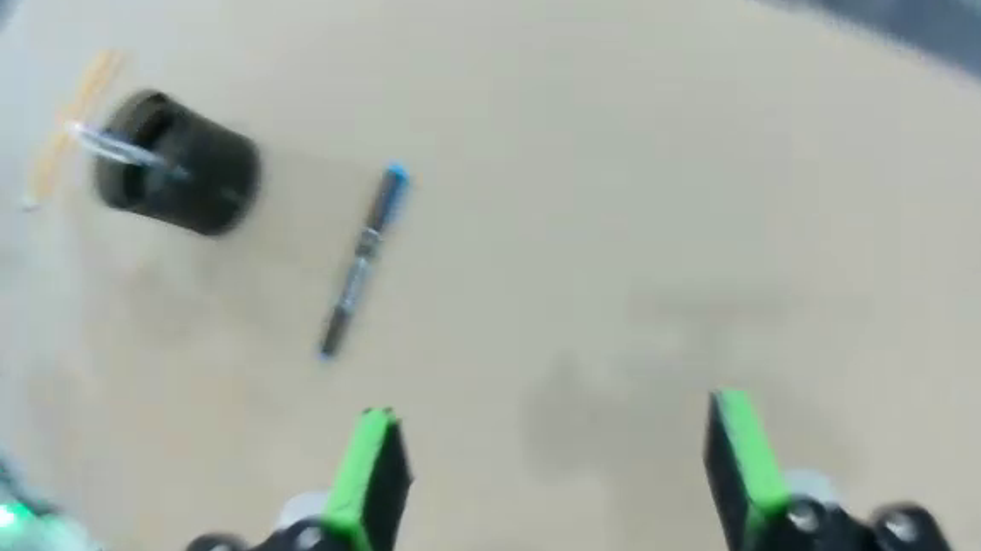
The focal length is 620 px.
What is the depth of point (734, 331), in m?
0.35
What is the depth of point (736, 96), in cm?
37.0
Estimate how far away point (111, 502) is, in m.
0.40
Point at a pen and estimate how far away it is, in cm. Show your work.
Location: (396, 181)
Edges: (322, 357), (400, 167)
Size in pixels = sqrt((400 - 322)^2 + (357 - 167)^2) = 205 px
True size ≈ 13.4 cm
Distance = focal length * true size / size in pixels = 620 * 13.4 / 205 = 40.5 cm
